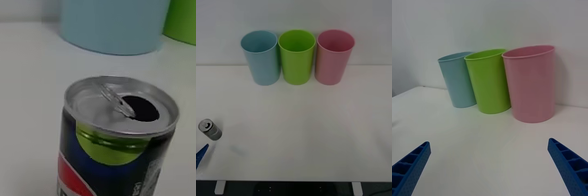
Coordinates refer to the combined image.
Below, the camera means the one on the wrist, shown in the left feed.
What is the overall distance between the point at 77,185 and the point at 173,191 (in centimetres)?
11.8

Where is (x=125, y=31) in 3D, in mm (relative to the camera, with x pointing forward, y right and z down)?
(478, 34, -84)

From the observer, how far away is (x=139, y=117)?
161mm

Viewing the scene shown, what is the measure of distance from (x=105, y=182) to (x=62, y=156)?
0.024 m

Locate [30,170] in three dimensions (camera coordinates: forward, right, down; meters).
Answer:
(0.258, -0.050, 0.054)

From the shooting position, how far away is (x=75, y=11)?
48.6 cm

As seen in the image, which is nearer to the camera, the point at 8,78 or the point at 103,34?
the point at 8,78

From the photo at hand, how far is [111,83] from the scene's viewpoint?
0.179 metres

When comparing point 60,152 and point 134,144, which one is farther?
point 60,152

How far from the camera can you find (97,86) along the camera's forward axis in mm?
174

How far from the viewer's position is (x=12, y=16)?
1.858 ft

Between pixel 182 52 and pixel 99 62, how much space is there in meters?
0.139

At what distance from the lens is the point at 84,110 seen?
15.5 cm

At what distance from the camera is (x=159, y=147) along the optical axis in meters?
0.151

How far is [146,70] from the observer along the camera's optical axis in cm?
45.7

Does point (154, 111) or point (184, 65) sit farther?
point (184, 65)

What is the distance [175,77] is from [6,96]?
208 mm

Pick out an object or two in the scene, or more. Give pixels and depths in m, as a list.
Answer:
- can (110, 180): 0.150 m
